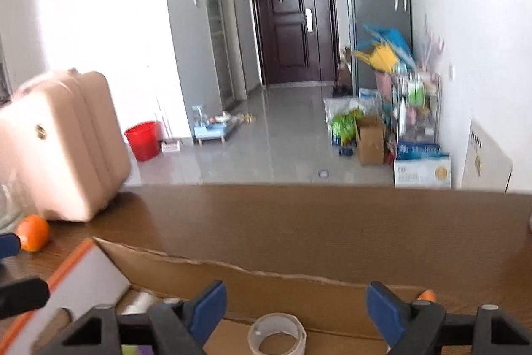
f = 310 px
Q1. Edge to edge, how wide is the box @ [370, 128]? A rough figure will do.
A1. Around 0.2 m across.

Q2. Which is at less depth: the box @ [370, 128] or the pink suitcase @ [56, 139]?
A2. The pink suitcase, I think.

